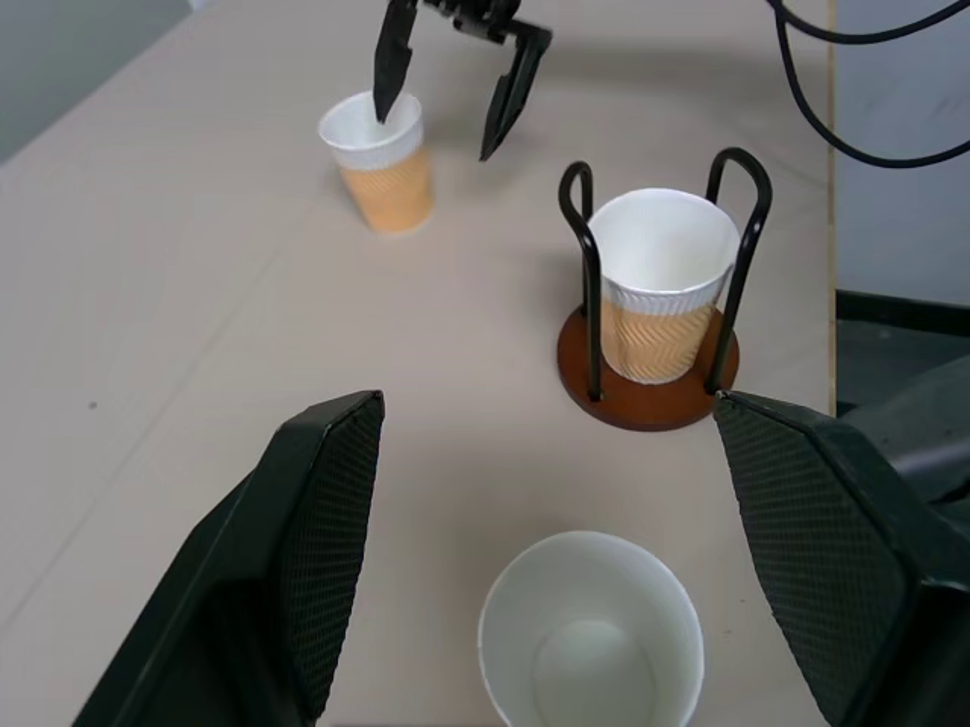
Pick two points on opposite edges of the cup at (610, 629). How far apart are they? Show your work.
Physical size ~ 7.6 cm
Edges: (479, 629), (699, 629)
Size in the image = 699 - 479 = 220 px
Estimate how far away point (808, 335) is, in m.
0.349
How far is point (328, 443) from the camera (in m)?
0.076
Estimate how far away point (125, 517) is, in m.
0.358
